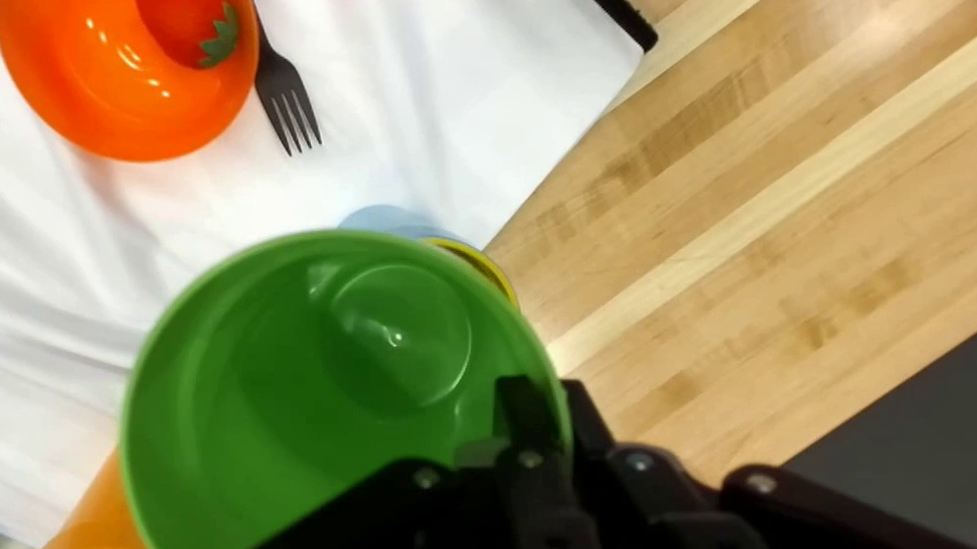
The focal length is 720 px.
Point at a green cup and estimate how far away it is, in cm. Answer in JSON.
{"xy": [326, 356], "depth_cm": 24.0}
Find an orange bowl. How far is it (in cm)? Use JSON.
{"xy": [98, 54], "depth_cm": 37.4}
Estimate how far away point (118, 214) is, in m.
0.41
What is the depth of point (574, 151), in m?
0.44
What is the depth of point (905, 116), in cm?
47.0
